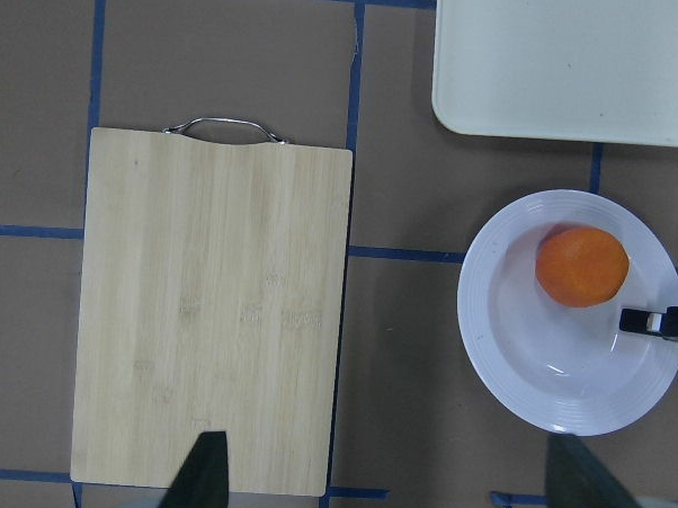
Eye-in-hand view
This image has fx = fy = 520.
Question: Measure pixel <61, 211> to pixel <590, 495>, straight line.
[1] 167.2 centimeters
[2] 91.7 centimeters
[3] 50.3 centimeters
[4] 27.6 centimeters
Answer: [3]

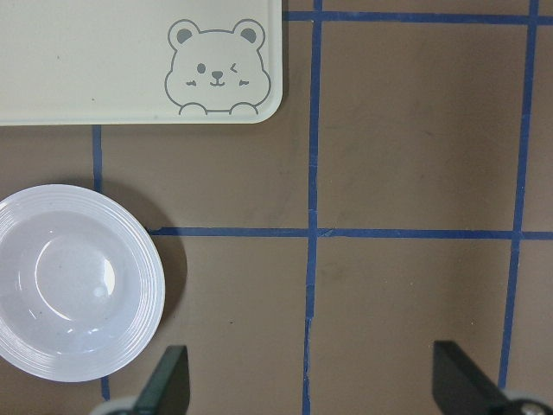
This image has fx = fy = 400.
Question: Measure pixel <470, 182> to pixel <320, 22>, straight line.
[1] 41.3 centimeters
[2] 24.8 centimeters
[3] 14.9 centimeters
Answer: [2]

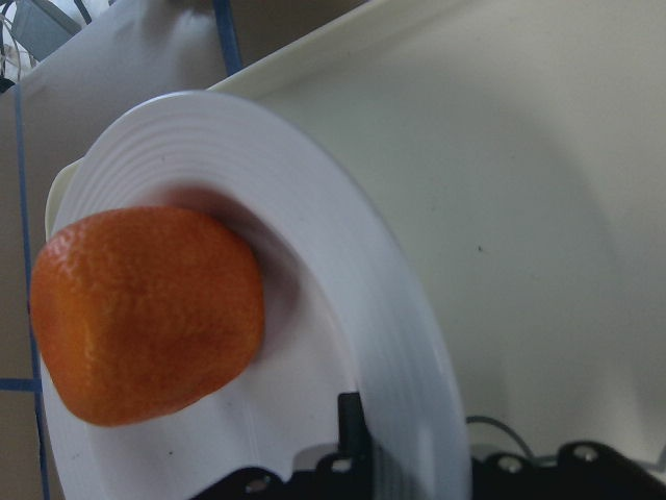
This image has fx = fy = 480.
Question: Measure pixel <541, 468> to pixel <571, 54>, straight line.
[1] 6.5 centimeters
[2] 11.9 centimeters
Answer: [2]

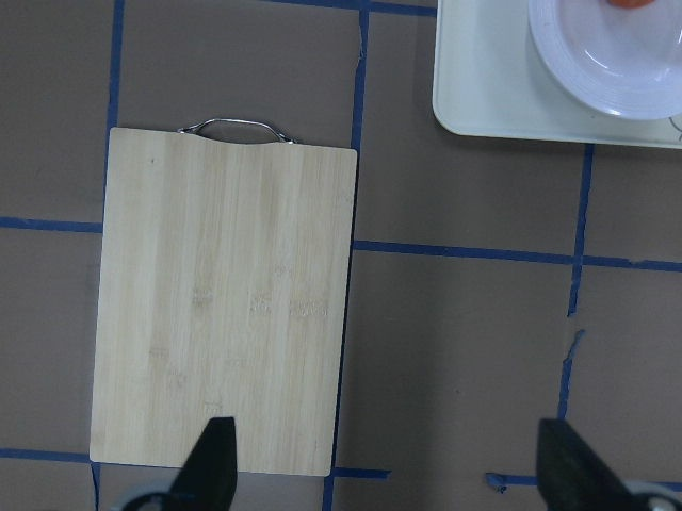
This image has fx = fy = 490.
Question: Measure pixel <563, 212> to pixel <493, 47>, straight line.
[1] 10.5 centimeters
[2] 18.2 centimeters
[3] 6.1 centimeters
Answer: [2]

